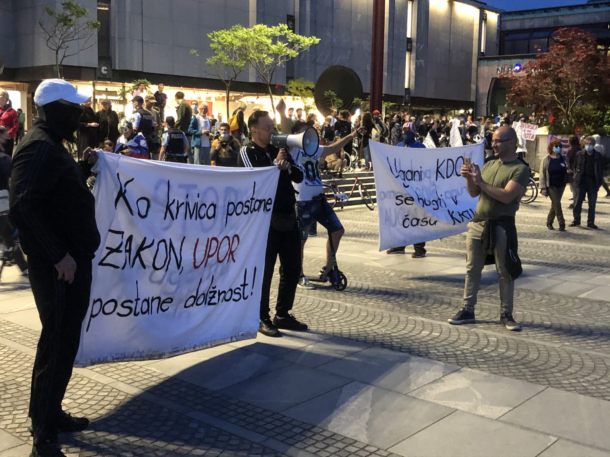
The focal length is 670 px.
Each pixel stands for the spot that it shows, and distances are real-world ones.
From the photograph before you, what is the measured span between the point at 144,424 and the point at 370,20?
171ft

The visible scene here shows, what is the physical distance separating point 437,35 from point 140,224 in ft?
197

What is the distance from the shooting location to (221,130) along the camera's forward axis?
1544 centimetres

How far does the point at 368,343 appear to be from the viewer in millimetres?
5988

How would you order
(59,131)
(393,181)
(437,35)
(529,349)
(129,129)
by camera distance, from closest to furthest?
(59,131) → (529,349) → (393,181) → (129,129) → (437,35)

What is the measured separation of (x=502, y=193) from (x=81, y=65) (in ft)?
108

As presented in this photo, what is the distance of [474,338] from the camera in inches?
245

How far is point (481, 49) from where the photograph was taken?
219ft

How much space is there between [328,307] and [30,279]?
12.9 feet

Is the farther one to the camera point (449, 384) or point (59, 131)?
point (449, 384)

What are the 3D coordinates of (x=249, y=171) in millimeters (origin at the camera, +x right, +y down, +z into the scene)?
(-464, -474, 5617)

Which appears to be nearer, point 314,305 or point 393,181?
point 314,305

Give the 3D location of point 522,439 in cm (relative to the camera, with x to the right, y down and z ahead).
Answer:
(130, 126, 400)

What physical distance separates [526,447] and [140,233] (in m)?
2.88

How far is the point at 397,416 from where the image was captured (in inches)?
171

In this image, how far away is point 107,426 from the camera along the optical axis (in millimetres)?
4211

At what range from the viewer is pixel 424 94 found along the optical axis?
198ft

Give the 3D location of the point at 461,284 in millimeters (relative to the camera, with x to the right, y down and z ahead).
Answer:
(2014, 717, 8641)

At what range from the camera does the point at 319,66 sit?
4941 centimetres

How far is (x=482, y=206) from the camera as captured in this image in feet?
21.4

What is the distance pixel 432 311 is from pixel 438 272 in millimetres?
2220

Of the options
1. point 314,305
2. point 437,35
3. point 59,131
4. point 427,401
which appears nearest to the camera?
point 59,131

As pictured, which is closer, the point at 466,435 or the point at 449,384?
the point at 466,435
